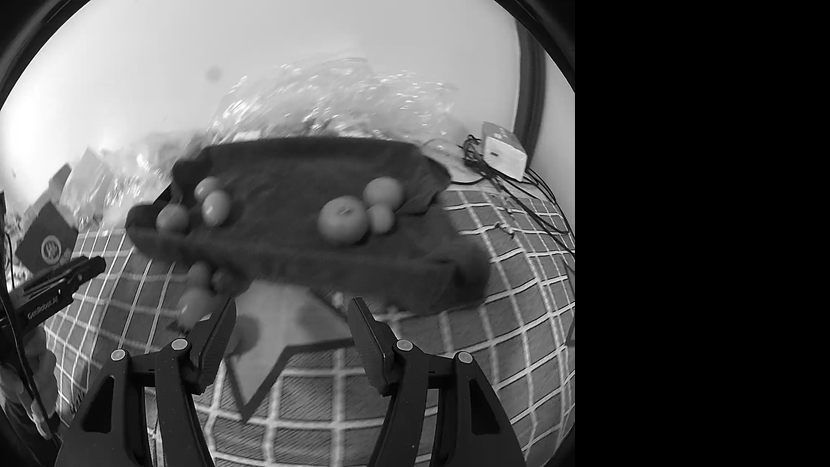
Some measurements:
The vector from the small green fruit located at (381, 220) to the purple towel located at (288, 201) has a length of 109 millimetres.
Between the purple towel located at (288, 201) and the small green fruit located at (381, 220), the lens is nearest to the small green fruit.
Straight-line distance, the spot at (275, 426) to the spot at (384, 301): 120 millimetres.
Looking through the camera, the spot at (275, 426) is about 108 millimetres away.
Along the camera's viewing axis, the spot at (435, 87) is 223 millimetres out.
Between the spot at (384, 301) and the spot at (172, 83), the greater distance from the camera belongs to the spot at (172, 83).
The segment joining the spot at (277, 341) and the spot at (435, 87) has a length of 400 millimetres.
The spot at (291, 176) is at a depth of 282 millimetres.
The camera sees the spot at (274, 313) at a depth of 168 millimetres.
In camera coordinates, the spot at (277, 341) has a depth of 153 millimetres.
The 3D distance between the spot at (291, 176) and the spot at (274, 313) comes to 184 millimetres.
